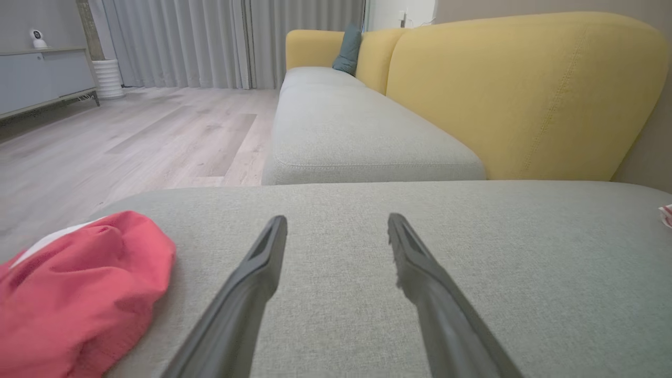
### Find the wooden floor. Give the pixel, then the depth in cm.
<131, 142>, 155.0 cm

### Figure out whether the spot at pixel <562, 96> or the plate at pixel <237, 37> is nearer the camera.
plate not found

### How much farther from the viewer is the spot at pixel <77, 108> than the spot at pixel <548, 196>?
178.6 cm

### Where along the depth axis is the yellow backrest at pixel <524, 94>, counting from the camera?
57.9 cm

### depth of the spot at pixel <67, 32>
221.1 cm

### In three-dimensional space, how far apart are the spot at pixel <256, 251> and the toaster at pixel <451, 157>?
toaster not found

